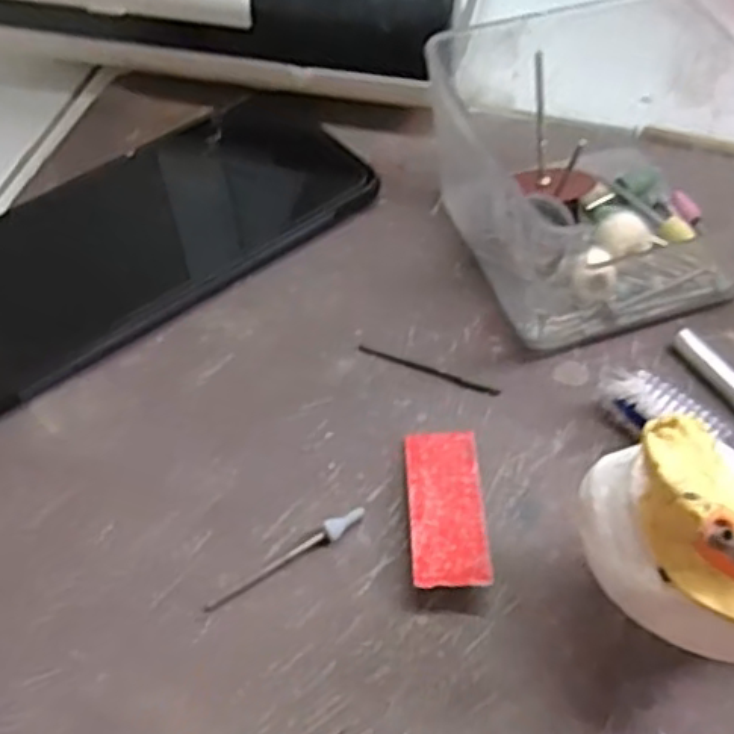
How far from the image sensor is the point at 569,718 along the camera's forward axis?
0.687 feet

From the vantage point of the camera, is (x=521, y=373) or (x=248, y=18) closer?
(x=521, y=373)

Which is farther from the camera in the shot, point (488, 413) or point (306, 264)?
point (306, 264)

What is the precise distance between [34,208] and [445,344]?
15.9cm

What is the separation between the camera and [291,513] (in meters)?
0.25

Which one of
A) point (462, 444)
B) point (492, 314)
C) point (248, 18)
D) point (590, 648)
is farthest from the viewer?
point (248, 18)

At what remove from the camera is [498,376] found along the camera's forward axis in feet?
0.90

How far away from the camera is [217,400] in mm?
275

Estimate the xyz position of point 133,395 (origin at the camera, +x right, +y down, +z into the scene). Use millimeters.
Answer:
(-73, 9, 278)

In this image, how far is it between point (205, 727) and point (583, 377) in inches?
6.03

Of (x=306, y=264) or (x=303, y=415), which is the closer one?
(x=303, y=415)

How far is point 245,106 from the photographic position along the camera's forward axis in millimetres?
352

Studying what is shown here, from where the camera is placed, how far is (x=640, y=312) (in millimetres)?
279

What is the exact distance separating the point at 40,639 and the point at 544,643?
0.439 feet

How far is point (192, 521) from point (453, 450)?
7.9cm

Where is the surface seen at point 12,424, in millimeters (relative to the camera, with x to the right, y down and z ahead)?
(-108, 18, 271)

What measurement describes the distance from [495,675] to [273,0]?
0.25m

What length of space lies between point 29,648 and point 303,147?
224mm

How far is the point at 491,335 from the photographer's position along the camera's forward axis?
28.5cm

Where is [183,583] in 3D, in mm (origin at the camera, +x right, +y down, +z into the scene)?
(-50, 60, 237)

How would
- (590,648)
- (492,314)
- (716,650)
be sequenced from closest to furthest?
(716,650), (590,648), (492,314)

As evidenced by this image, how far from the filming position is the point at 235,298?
0.30 metres

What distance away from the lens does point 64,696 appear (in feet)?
0.72
